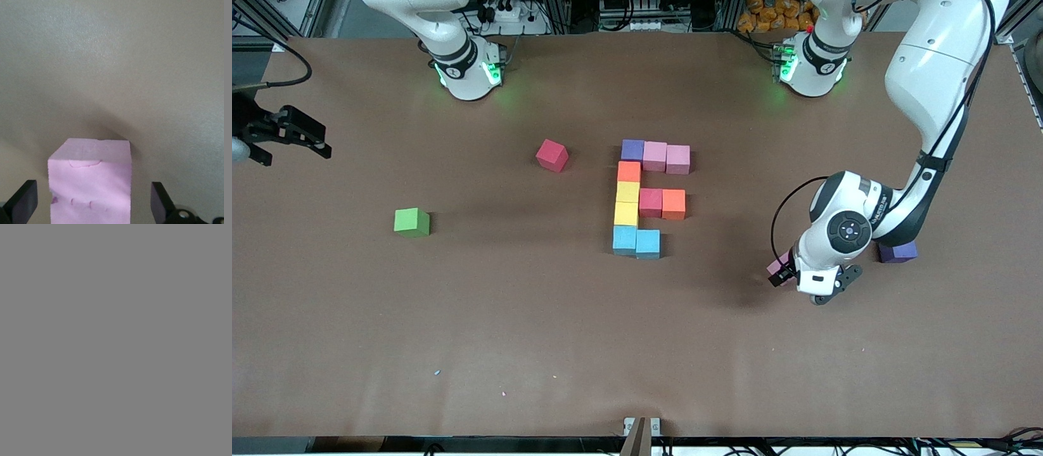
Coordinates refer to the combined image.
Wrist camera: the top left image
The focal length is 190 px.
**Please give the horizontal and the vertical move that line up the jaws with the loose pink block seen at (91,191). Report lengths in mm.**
1 to the left, then 10 up

